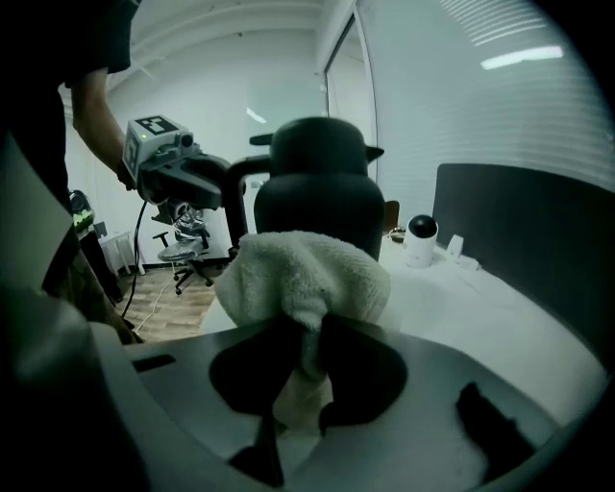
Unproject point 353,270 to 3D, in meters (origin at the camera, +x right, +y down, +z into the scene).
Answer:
(0.031, 0.018, 0.100)

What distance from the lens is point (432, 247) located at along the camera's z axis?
0.872 ft

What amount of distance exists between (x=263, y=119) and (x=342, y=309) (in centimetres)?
209.5

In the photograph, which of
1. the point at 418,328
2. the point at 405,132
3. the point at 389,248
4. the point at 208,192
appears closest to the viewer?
the point at 208,192

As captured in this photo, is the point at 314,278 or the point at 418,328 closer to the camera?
the point at 314,278

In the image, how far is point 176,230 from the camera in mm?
1669

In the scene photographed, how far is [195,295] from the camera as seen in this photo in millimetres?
1410

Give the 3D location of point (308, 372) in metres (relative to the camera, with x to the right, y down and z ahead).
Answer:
(-0.001, 0.102, 0.095)

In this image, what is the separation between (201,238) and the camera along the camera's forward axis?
1.630 meters

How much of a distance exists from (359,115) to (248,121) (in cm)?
131.7

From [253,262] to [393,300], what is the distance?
0.222 metres

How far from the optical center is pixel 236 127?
4.532ft

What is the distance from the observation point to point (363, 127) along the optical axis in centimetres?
130.1

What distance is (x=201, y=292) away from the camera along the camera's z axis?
57.09 inches

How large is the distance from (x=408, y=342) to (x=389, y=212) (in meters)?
0.528

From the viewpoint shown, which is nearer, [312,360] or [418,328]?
[312,360]

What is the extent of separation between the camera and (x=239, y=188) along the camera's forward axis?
0.151m

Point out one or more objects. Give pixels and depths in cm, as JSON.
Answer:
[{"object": "fluffy white cloth", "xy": [306, 278], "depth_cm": 9.6}]
